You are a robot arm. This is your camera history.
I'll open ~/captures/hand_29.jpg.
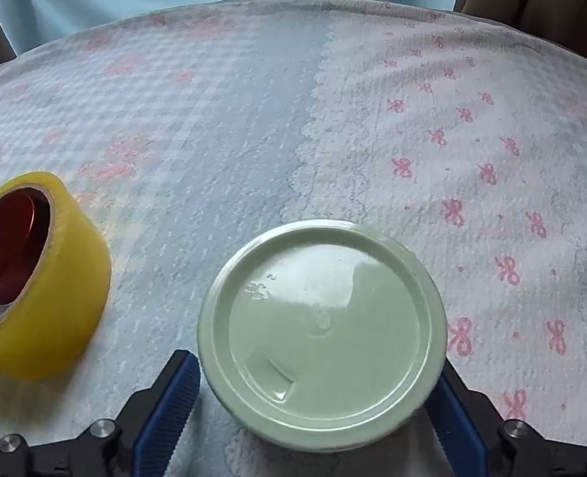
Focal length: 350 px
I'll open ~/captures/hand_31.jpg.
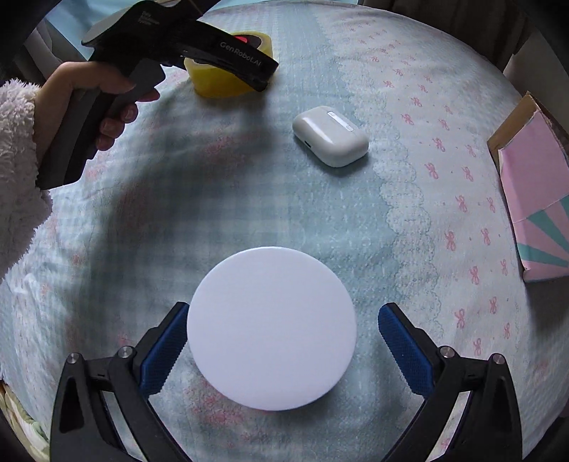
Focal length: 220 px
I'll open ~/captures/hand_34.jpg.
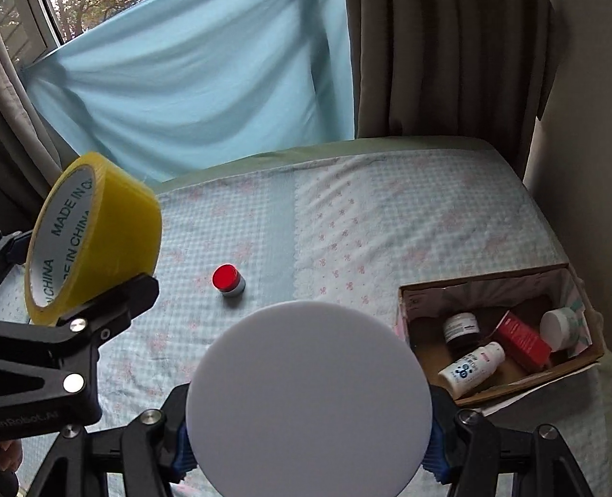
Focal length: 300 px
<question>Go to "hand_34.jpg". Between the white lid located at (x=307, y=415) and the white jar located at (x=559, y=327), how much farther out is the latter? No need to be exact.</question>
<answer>approx. 9 inches</answer>
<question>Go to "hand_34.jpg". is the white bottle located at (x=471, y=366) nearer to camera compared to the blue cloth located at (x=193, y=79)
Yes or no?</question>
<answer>yes</answer>
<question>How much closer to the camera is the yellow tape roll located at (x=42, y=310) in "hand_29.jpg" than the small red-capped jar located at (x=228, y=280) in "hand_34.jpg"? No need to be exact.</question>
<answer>16 inches</answer>
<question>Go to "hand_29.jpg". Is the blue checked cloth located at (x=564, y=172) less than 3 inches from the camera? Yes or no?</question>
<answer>no</answer>
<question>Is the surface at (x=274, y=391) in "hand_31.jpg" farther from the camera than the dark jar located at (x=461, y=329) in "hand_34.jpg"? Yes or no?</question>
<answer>no</answer>
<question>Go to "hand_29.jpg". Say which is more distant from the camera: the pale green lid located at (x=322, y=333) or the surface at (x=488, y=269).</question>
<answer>the surface at (x=488, y=269)</answer>
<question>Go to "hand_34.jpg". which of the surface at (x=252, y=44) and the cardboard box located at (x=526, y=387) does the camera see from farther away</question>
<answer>the surface at (x=252, y=44)</answer>
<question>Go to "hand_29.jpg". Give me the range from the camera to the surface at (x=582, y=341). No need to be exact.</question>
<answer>approx. 4 inches</answer>
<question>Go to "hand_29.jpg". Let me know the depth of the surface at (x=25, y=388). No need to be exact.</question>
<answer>approx. 4 inches</answer>
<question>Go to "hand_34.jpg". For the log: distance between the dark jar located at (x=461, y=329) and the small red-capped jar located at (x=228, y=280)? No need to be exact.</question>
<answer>approx. 15 inches</answer>
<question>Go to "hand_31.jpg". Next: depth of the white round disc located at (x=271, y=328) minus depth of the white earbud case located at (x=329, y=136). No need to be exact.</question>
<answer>approx. -2 inches</answer>
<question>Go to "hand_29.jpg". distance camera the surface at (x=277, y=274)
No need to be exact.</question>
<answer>approx. 4 inches</answer>
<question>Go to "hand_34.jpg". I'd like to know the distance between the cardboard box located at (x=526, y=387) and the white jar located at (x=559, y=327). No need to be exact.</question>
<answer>approx. 5 inches</answer>
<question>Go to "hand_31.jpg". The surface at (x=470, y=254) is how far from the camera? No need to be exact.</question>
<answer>approx. 5 inches</answer>
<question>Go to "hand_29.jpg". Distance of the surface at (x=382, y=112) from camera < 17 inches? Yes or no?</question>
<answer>yes</answer>
